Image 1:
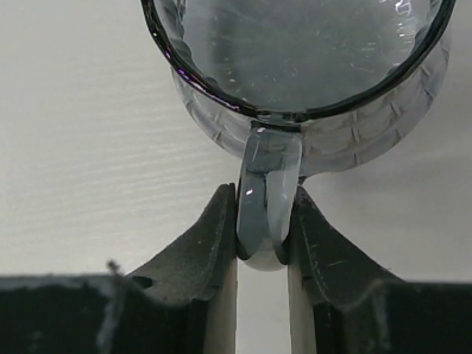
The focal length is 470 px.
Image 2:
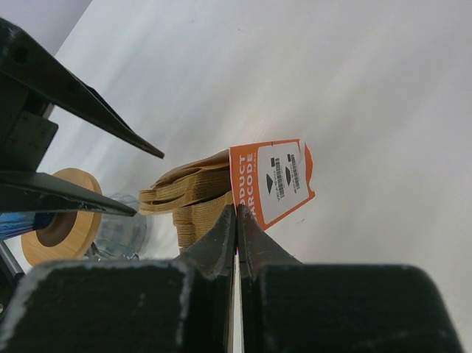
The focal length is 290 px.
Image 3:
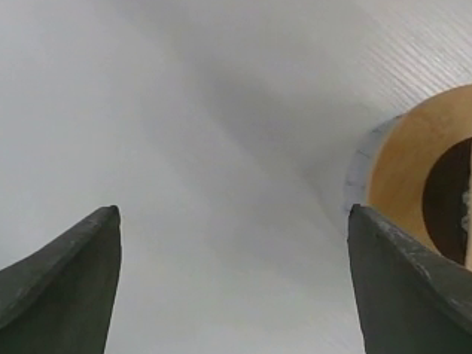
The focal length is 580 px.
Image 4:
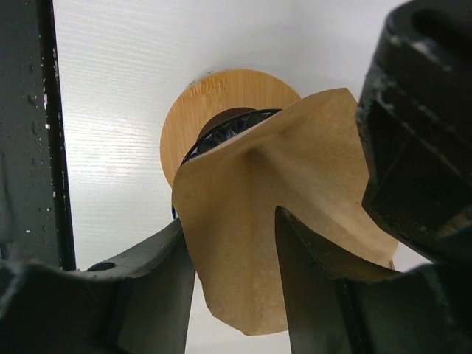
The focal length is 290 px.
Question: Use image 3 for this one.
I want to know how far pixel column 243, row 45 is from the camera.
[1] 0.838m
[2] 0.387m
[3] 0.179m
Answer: 2

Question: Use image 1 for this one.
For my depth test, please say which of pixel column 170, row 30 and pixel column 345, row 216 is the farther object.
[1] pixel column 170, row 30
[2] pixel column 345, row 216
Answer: 2

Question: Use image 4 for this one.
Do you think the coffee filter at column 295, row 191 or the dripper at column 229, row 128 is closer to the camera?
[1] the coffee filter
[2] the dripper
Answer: 2

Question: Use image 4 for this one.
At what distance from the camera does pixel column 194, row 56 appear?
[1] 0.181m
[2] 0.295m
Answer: 2

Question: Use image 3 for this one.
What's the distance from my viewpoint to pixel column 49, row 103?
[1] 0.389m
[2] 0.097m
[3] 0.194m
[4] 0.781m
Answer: 1

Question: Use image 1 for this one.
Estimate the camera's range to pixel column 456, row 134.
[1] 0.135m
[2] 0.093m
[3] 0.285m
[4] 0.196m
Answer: 4

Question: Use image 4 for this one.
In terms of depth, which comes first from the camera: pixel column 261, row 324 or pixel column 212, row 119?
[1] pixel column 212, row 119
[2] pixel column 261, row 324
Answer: 2

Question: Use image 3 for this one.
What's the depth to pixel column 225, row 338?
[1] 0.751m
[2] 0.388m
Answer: 2

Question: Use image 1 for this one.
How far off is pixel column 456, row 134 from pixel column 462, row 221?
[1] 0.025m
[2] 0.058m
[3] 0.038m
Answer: 3

